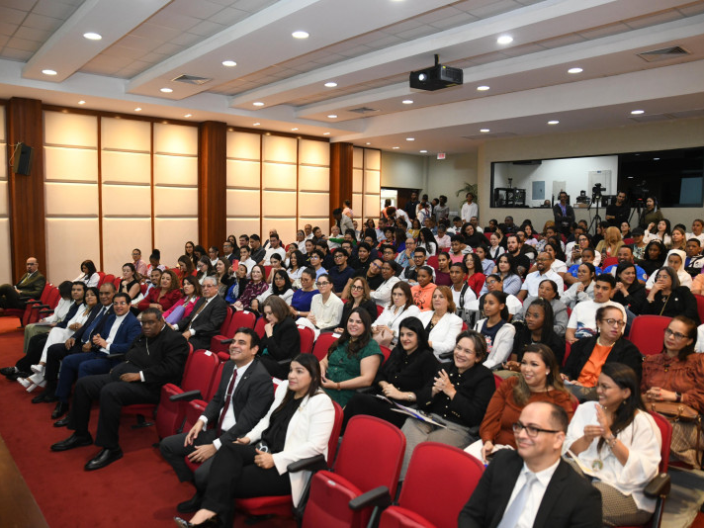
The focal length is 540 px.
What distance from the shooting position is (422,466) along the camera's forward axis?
2.47 m

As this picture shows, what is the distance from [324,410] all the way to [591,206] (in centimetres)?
1022

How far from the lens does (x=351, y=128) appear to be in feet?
40.8

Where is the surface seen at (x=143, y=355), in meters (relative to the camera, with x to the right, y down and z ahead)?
(-1.71, 0.75, 4.40)

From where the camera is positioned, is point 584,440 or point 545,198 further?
point 545,198

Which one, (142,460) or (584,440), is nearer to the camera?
(584,440)

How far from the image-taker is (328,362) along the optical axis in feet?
13.1

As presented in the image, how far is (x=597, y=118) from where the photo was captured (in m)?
9.54

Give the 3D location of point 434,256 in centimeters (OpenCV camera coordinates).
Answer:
(124, -11, 817)

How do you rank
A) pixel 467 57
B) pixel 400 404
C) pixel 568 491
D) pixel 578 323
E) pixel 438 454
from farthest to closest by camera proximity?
pixel 467 57 → pixel 578 323 → pixel 400 404 → pixel 438 454 → pixel 568 491

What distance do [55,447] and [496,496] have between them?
11.4 feet

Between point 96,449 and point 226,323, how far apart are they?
185 cm

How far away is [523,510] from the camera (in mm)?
2097

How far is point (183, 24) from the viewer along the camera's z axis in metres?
6.32

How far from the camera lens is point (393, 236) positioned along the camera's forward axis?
33.3ft

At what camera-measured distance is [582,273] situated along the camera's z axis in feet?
17.8

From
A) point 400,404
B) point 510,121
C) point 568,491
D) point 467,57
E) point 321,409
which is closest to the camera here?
point 568,491

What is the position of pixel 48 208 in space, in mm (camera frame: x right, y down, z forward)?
(-5405, -997, 9482)

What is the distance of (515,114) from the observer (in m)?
9.47

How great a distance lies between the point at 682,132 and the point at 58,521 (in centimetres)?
1079

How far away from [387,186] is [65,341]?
444 inches

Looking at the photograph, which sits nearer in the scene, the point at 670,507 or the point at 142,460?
the point at 670,507

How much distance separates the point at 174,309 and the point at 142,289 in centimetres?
201
